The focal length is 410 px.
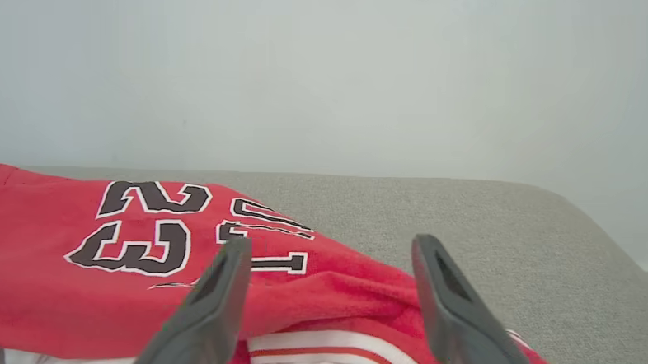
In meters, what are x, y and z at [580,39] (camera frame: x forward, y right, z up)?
(0.571, 0.361, 0.201)

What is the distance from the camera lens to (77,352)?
21.5 cm

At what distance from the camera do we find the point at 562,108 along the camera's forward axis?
2.010ft

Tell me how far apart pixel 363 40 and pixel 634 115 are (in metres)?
0.444

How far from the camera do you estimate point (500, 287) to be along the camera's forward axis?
0.303 m

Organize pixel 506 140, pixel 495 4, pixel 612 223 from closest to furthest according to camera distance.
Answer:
pixel 495 4 < pixel 506 140 < pixel 612 223

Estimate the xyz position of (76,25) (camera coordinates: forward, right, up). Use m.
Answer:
(0.562, -0.320, 0.201)

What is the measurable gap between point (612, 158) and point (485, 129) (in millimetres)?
235

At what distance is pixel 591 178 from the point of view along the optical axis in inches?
26.07

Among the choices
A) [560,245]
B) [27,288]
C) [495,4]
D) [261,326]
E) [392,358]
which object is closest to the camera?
[392,358]

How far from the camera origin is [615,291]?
31.5cm

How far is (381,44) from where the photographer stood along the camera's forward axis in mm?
575

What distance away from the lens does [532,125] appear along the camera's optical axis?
625 mm

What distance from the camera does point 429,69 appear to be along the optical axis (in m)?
0.590

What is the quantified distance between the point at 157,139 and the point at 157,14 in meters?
0.171

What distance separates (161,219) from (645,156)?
749 millimetres

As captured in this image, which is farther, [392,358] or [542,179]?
[542,179]

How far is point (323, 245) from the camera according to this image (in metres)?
0.241

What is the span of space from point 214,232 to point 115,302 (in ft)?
0.235

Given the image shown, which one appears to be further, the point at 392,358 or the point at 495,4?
the point at 495,4

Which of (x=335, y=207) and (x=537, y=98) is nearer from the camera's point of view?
(x=335, y=207)

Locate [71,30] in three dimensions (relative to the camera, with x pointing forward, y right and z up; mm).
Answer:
(563, -328, 195)

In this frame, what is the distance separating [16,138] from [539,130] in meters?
0.791
